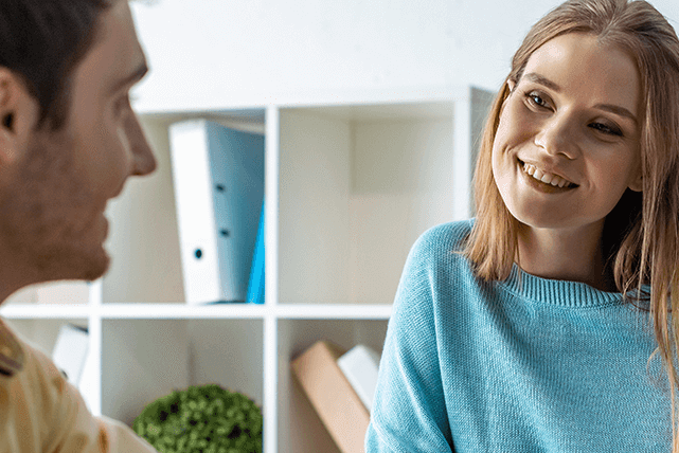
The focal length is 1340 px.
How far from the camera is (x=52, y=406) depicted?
1.06 meters

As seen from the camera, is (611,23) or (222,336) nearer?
(611,23)

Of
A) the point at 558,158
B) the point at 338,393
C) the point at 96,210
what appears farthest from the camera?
the point at 338,393

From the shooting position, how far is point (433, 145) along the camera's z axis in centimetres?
288

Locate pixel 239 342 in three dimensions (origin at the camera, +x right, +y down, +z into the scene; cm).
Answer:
(-22, 26, 302)

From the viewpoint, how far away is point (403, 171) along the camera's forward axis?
291 centimetres

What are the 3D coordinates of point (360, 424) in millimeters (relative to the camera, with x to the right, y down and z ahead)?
(42, 399, 2673)

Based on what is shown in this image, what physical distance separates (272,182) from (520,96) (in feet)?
3.50

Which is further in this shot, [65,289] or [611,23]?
[65,289]

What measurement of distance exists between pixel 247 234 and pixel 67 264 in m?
1.85

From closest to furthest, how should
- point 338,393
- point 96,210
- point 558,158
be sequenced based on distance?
point 96,210
point 558,158
point 338,393

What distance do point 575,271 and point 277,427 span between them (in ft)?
3.68

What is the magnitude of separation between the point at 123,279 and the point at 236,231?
0.30 metres

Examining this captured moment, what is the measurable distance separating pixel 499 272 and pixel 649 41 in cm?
34

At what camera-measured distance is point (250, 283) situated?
9.09ft

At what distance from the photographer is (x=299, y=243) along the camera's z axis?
275 centimetres

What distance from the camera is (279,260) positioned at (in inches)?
106

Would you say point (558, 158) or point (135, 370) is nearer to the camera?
point (558, 158)

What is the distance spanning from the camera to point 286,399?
2.72 m

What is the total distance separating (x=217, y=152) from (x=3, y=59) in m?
1.87

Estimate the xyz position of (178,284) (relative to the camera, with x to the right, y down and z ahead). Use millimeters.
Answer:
(-361, 131, 3025)

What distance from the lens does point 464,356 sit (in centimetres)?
167

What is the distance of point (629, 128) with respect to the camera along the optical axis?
5.36ft
